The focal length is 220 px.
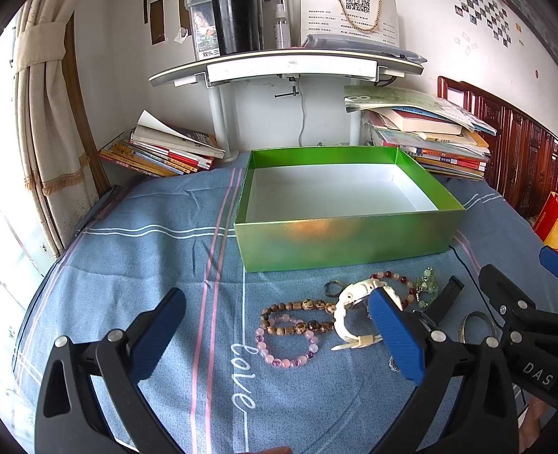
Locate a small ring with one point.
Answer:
(332, 287)

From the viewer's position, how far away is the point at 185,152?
44.1 centimetres

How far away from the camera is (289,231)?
0.695 ft

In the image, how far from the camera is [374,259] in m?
0.243

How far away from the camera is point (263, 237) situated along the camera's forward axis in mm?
216

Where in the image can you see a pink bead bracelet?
(283, 352)

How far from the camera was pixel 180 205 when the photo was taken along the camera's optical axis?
38.4 cm

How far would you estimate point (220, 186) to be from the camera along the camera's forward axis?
41.9 centimetres

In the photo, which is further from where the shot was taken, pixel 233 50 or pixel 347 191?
pixel 347 191

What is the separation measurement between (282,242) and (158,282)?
0.525 feet

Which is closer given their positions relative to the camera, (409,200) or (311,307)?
(311,307)

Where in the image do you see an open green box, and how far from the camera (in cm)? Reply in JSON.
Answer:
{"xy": [344, 238], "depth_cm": 22.0}

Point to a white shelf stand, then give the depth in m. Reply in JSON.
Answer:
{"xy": [218, 114], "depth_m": 0.469}

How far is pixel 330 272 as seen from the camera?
24.5 centimetres

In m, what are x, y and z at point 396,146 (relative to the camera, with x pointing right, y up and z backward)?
(0.222, 0.152, -0.362)

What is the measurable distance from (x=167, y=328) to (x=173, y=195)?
0.387 m

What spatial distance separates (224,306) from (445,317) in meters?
0.241

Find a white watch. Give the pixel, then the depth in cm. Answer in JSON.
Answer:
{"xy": [352, 314], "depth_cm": 20.2}

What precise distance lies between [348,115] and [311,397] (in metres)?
0.627

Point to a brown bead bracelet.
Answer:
[294, 318]

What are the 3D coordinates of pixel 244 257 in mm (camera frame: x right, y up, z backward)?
(-36, -32, -234)

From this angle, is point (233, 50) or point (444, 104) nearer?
point (233, 50)

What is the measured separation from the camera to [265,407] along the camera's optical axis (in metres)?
0.137
